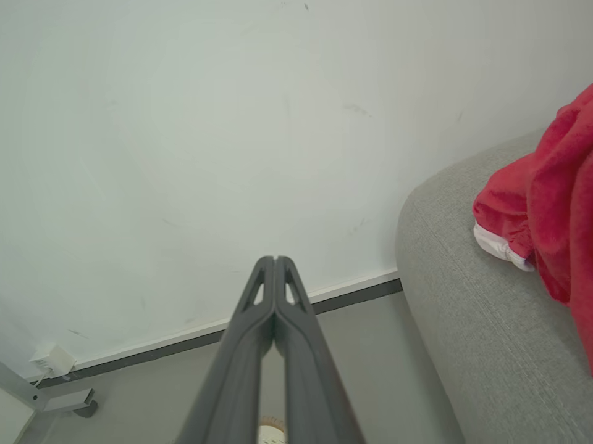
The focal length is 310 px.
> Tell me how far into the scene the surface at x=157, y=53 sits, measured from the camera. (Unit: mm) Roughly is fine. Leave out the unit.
483
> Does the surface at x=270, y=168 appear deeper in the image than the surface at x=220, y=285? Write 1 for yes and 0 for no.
0
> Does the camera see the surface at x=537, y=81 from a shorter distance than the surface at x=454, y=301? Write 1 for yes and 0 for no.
0
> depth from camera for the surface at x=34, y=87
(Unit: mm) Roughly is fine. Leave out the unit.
499
